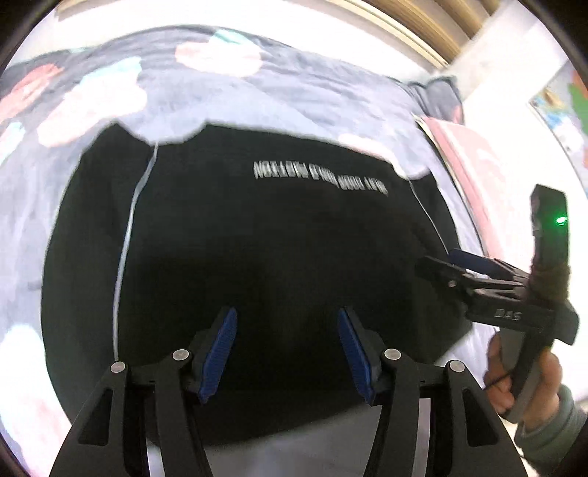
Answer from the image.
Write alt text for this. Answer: A black garment with white piping lies spread on a patterned bed between two gripper devices.
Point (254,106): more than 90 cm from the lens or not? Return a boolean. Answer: false
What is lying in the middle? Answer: a black garment
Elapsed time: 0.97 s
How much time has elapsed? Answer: The elapsed time is 0.97 s.
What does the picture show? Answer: A black piece of clothing is laid out on a grey patterned bed cover, with black and blue gripper jaws in front and a hand holding another black gripper at the right.
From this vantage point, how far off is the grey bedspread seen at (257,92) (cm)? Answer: roughly 37.5 cm
